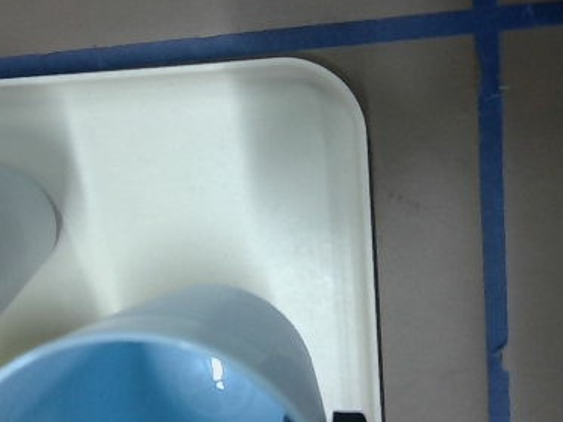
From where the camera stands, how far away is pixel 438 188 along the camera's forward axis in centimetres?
31.4

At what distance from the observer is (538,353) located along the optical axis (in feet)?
1.077

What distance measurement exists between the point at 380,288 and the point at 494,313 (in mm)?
53

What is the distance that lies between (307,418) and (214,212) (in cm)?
19.8

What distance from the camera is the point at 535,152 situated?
30.5cm

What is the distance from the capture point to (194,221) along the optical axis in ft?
1.084

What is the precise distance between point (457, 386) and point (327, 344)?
0.065 meters

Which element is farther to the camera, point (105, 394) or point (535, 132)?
point (535, 132)

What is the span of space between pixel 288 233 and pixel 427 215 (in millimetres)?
64

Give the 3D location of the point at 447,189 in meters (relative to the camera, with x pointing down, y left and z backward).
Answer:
(-0.009, -0.074, -0.314)

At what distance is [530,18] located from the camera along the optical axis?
29.0 cm

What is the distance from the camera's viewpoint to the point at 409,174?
1.031ft

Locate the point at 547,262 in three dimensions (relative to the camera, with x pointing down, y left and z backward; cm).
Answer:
(2.3, -11.9, -31.7)

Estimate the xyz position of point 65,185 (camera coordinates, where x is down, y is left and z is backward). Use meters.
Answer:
(-0.012, 0.103, -0.334)

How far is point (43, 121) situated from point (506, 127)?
21.0 cm

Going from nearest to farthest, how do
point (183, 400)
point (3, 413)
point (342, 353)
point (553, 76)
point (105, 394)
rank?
point (3, 413), point (105, 394), point (183, 400), point (553, 76), point (342, 353)

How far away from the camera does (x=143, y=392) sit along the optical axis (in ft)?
0.713

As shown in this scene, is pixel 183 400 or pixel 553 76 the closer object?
pixel 183 400

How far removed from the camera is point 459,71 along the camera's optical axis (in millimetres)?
300

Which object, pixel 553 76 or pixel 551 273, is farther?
pixel 551 273

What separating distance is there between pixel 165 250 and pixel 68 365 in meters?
0.154

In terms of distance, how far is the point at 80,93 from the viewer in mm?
321

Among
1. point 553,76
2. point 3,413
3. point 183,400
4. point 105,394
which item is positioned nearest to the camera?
point 3,413
